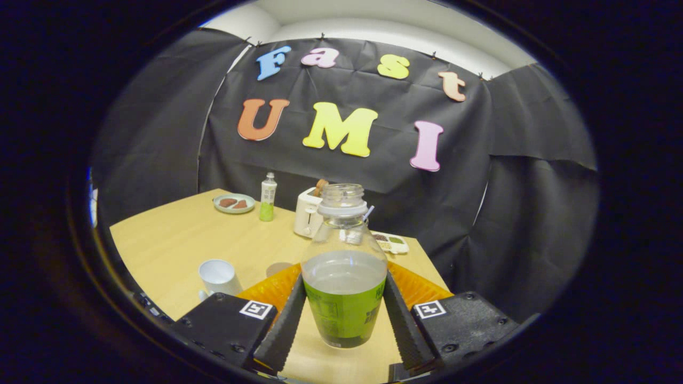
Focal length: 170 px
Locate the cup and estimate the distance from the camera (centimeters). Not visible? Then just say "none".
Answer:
219,278, 22.7 cm
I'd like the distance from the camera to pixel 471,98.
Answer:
67.6 cm
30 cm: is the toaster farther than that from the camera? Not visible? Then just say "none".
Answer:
yes
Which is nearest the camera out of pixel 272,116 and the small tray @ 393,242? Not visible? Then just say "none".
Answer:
the small tray @ 393,242
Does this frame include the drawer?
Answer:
no
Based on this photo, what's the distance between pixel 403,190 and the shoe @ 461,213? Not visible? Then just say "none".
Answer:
none
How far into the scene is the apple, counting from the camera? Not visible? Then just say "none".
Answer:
none
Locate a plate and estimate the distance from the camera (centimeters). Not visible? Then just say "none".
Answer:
233,202, 71.6 cm
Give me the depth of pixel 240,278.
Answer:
29.9 cm
